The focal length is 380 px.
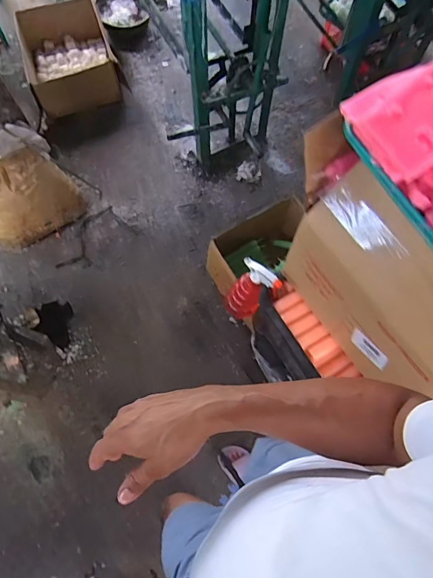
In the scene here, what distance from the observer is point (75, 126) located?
209.7cm

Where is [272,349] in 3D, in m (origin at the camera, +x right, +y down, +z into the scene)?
(0.141, 0.154, 0.952)

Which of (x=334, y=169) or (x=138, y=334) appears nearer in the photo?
(x=334, y=169)

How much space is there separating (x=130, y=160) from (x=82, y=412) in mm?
1241

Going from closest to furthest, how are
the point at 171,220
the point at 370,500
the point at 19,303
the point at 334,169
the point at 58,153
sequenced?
the point at 370,500
the point at 334,169
the point at 19,303
the point at 171,220
the point at 58,153

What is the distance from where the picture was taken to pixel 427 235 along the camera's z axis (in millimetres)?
454

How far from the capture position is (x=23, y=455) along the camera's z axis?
143.1cm

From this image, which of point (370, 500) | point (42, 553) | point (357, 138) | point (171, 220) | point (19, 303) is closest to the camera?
point (370, 500)

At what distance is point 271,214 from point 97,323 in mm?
848

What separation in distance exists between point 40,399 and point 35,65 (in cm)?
183.5

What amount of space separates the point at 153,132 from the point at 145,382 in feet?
4.305

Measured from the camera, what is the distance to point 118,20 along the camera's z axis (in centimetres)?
234.2

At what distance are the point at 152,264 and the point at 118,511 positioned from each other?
0.998 meters

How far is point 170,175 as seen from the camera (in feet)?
6.358

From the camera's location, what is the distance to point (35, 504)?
4.491 ft

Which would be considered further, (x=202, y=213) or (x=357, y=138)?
(x=202, y=213)

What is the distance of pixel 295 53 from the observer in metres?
2.334

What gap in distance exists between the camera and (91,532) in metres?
1.339

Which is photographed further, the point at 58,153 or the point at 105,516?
the point at 58,153

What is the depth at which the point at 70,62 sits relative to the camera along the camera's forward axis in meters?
2.197

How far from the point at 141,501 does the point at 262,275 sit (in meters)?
1.072

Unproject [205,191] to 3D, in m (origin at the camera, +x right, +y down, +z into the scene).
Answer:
(-0.052, -0.462, 1.875)

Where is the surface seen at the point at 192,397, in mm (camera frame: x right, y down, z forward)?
(-25, 113, 386)
